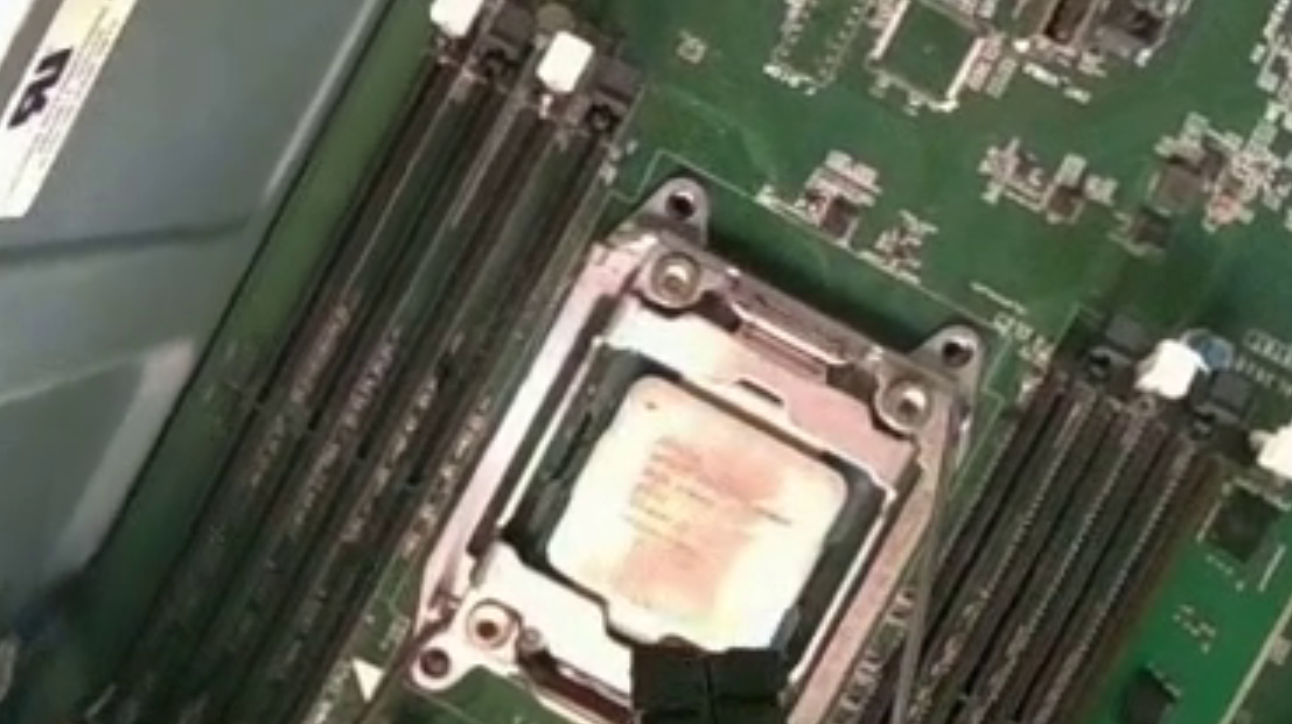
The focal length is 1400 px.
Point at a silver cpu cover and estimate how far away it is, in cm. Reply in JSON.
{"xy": [712, 459], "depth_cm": 24.2}
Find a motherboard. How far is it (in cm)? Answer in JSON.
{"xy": [845, 239], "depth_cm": 25.0}
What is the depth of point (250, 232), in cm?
24.2
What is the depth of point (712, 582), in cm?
24.2
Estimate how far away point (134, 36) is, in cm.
15.5
